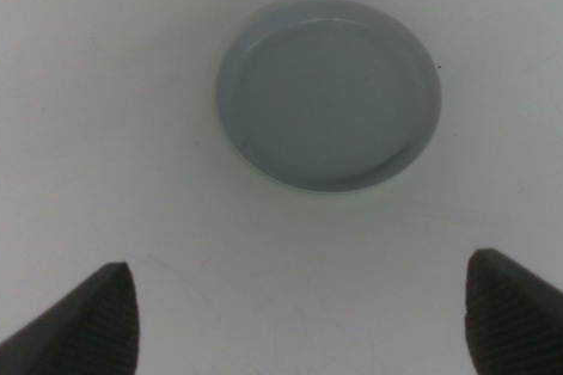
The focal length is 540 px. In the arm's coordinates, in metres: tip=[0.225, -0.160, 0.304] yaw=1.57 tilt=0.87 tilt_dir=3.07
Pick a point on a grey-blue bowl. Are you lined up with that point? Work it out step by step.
Grey-blue bowl: pixel (329, 91)
Going straight down, the gripper lands: below the image
Gap right in the image ≈ 0.055 m
Gap up in the image ≈ 0.253 m
Image right, in the arm's axes = (cos(yaw), sin(yaw)) = (cos(1.57), sin(1.57)) = (0.001, 1.000)
Image up, in the arm's axes = (-sin(yaw), cos(yaw)) = (-1.000, 0.001)
Move = gap right * image right + gap up * image up = 0.055 * (0.001, 1.000) + 0.253 * (-1.000, 0.001) = (-0.253, 0.055) m
Goal = tip + move = (0.225, -0.160) + (-0.253, 0.055) = (-0.028, -0.105) m
Length of the move = sqrt((-0.253)^2 + 0.055^2) = 0.259 m
Lined up (within 0.02 m)? 0.259 >= 0.02, so no
